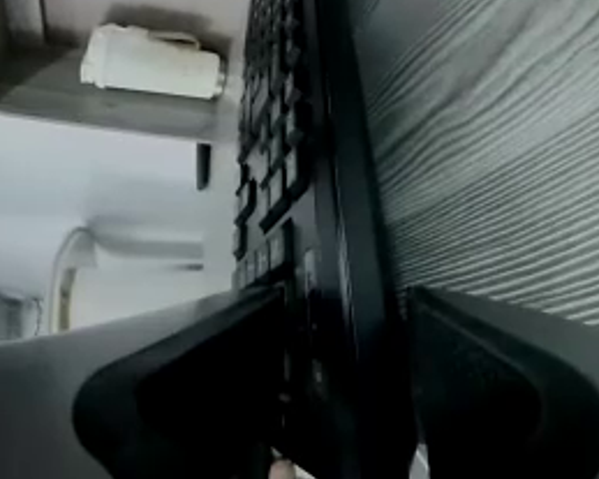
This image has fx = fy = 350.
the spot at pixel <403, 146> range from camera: 13.9 centimetres.
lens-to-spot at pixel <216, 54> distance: 46.0 centimetres.
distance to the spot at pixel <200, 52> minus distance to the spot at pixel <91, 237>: -90.9 centimetres.
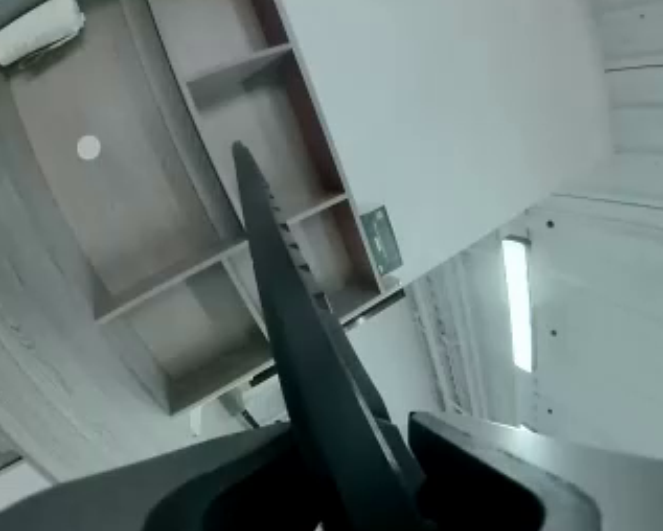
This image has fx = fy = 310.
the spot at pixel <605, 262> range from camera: 165.4 centimetres.
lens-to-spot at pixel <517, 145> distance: 96.2 centimetres.
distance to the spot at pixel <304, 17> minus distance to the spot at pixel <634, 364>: -103.8 centimetres.
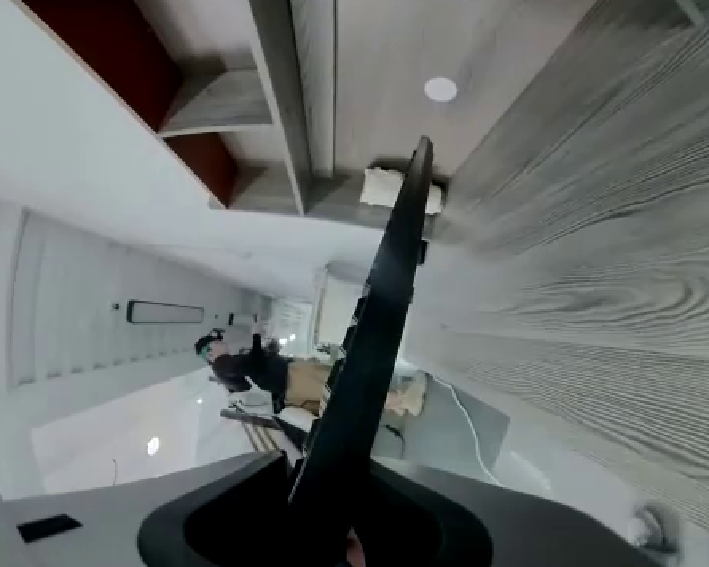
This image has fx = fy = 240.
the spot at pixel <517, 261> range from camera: 29.5 centimetres.
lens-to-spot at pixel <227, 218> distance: 104.6 centimetres.
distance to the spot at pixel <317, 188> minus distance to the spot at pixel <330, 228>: -41.1 centimetres.
